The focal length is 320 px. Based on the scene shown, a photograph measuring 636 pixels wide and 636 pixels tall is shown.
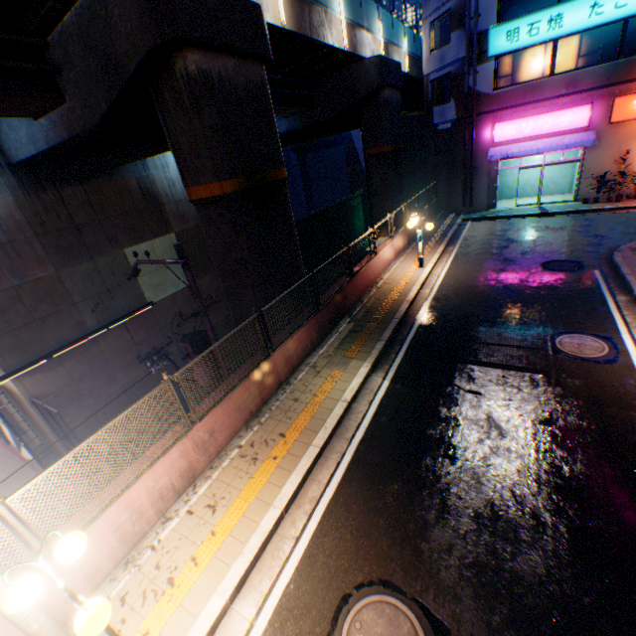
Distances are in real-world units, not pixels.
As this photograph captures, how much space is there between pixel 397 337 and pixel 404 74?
22.1 m

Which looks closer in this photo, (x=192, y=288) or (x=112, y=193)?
(x=192, y=288)

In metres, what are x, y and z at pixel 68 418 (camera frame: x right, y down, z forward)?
(-10.99, 4.44, 13.98)

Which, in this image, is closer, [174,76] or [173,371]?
[174,76]

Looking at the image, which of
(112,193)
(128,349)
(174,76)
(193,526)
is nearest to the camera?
(193,526)

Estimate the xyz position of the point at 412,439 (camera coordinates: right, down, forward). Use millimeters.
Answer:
(1936, 2484, 6488)

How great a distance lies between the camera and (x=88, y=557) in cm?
469

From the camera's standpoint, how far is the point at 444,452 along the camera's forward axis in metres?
6.09

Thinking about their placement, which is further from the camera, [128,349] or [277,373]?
[128,349]

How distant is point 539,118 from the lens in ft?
59.6

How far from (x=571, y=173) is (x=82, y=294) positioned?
29352 millimetres

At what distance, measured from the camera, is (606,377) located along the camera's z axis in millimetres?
7023

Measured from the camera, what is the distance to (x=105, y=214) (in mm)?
14641

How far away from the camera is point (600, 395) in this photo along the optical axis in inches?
261

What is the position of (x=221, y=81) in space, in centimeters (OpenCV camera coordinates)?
(-243, -592, 798)

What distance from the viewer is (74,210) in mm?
13578

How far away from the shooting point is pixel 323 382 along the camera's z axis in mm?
8336

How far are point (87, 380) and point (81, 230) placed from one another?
264 inches

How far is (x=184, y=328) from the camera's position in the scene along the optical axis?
736 inches

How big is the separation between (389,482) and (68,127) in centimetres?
1253

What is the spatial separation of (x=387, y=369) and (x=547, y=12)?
817 inches

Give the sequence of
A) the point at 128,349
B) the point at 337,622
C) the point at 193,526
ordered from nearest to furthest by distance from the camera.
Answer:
the point at 337,622 → the point at 193,526 → the point at 128,349

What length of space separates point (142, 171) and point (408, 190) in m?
42.1
